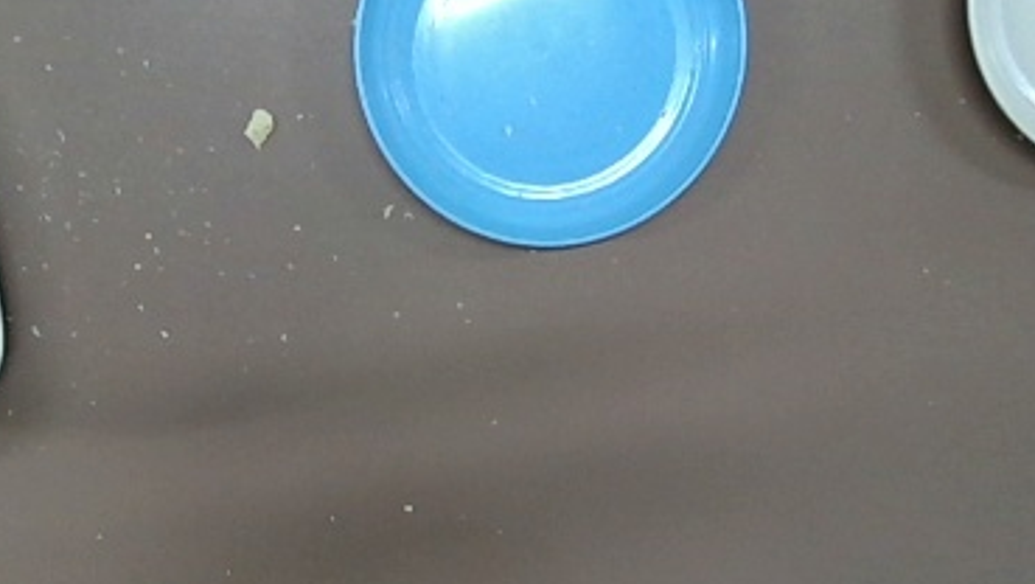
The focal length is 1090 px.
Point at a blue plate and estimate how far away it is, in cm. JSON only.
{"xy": [553, 43], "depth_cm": 56.4}
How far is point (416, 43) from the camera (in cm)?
56.0
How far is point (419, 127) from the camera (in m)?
0.567
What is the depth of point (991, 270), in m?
0.596
